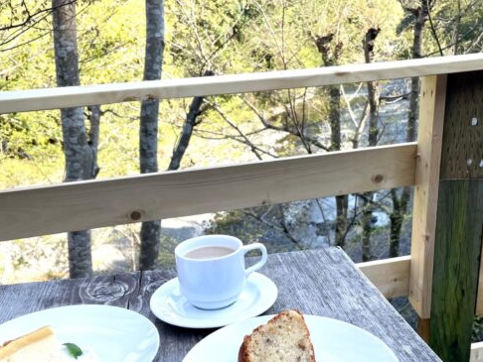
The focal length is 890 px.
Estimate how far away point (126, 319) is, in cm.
95.3
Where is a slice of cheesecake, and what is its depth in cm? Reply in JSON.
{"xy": [32, 361], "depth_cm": 85.6}
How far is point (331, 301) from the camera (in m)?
1.009
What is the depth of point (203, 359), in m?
0.867
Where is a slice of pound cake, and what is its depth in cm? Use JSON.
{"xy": [279, 356], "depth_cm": 84.5}
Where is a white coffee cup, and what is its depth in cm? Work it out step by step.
Location: (214, 270)
Edge pixels: (179, 284), (266, 249)
Apparent size = √((266 - 179)² + (284 - 249)²) = 94 px
Actual size ≈ 10.3 cm
Depth = focal length · actual size / apparent size = 890 · 10.3 / 94 = 97.5 cm
